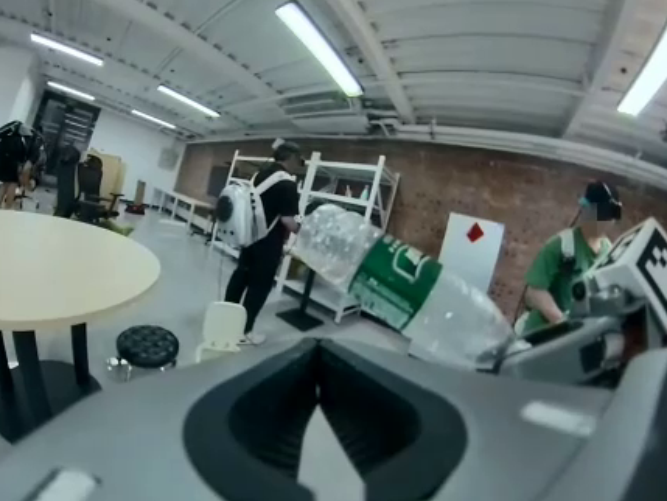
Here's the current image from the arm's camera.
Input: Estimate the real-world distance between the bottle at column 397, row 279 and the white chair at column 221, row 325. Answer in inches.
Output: 38.1
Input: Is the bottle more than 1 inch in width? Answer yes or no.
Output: Yes.
